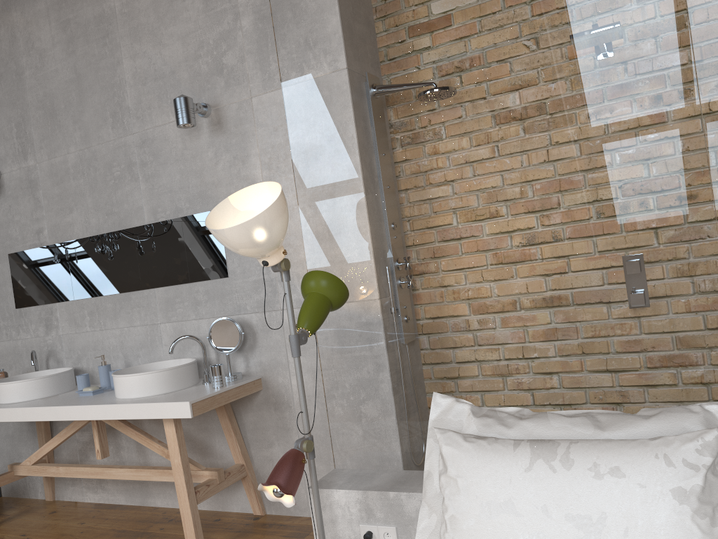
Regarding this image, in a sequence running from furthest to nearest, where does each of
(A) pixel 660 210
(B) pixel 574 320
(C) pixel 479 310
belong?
1. (C) pixel 479 310
2. (B) pixel 574 320
3. (A) pixel 660 210

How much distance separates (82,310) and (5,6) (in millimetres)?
2077

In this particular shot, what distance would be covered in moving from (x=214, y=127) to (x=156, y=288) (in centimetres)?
101

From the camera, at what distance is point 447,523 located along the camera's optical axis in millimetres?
1623

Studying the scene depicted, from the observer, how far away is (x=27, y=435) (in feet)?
14.0

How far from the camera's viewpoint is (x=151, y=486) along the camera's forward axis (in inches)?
149

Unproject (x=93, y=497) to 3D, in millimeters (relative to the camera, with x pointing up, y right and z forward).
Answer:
(-1475, -1716, 4020)

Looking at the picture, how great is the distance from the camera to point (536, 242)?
2.05 m

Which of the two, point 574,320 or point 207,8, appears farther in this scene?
point 207,8

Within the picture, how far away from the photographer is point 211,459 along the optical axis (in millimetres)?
3558

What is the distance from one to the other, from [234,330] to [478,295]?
1.59 meters

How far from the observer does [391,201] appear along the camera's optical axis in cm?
227

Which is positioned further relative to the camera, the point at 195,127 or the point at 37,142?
the point at 37,142

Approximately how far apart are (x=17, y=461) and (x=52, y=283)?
4.39ft

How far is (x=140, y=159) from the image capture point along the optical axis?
3652 mm

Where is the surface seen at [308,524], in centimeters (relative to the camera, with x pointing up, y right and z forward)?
(-131, -26, 318)

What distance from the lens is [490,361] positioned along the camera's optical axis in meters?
2.14

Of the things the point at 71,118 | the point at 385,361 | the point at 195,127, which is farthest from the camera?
the point at 71,118

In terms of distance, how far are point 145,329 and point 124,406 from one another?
2.49 feet

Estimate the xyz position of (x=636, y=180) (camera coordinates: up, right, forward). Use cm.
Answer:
(27, 85, 191)

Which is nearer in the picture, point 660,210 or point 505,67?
point 660,210

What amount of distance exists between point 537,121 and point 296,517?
2.39 meters

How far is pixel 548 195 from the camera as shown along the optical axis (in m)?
2.02
